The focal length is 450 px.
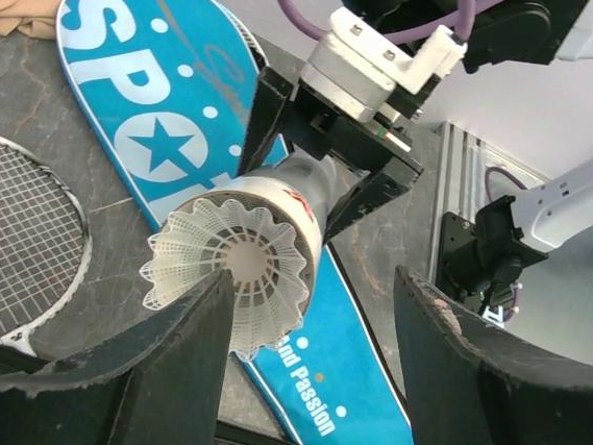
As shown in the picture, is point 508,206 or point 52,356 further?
point 508,206

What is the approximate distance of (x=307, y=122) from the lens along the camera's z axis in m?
0.315

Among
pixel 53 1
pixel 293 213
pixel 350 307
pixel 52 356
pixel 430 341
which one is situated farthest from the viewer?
pixel 53 1

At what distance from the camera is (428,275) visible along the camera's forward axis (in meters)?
0.620

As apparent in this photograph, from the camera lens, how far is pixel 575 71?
675 mm

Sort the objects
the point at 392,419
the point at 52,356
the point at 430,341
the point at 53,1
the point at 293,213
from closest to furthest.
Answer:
the point at 430,341 → the point at 293,213 → the point at 52,356 → the point at 392,419 → the point at 53,1

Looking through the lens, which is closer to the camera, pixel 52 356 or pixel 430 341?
pixel 430 341

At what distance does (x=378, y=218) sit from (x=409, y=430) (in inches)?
11.12

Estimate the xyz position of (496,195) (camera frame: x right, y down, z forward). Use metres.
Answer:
(0.346, -0.047, 0.761)

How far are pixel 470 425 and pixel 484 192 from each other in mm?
748

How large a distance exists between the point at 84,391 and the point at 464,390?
0.057 m

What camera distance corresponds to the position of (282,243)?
0.176 m

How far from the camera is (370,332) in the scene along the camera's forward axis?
19.51 inches

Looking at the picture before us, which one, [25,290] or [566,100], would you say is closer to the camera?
[25,290]

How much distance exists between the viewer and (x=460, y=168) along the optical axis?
0.759m

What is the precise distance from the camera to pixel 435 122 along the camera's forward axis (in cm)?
81.0

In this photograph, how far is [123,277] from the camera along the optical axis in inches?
18.26

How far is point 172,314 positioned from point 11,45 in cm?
58.1

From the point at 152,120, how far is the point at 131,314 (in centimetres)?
22.8

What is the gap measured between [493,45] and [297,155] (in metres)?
0.159

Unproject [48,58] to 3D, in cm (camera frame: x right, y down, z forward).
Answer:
(-29.7, -19.7, 55.0)

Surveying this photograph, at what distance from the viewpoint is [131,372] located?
0.069 m

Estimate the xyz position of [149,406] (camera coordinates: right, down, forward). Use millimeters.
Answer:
(-23, 29, 73)
